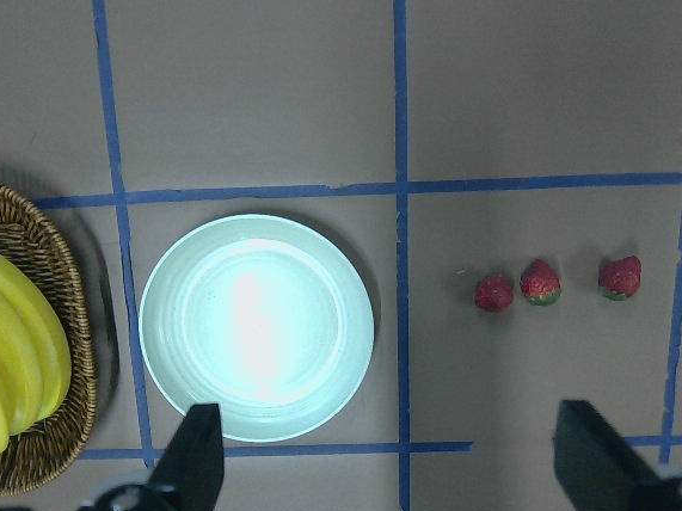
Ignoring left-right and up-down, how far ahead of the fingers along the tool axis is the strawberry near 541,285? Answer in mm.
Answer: The strawberry near 541,285: 298 millimetres.
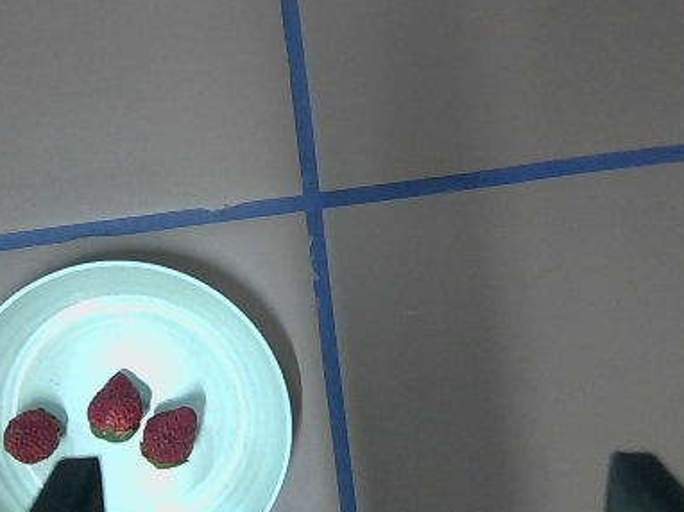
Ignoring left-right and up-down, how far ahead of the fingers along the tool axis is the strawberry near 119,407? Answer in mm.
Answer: The strawberry near 119,407: 299 millimetres.
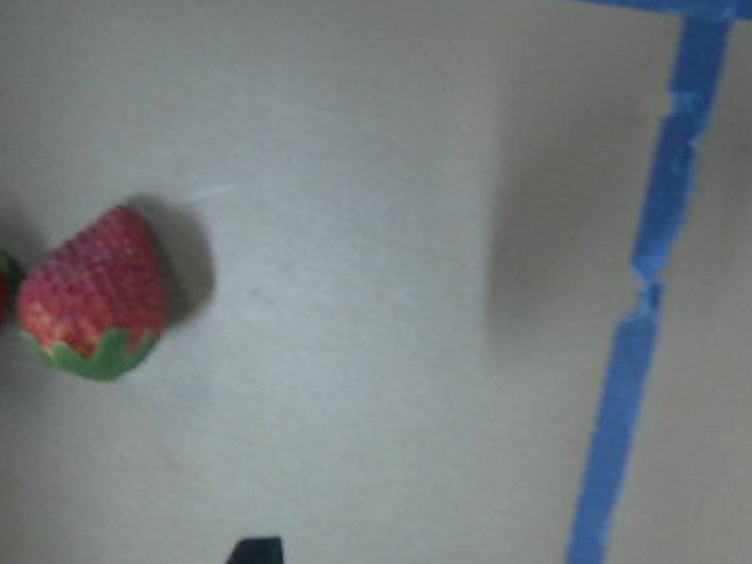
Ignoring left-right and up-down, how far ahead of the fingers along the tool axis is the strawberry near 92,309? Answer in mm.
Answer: The strawberry near 92,309: 26 millimetres.
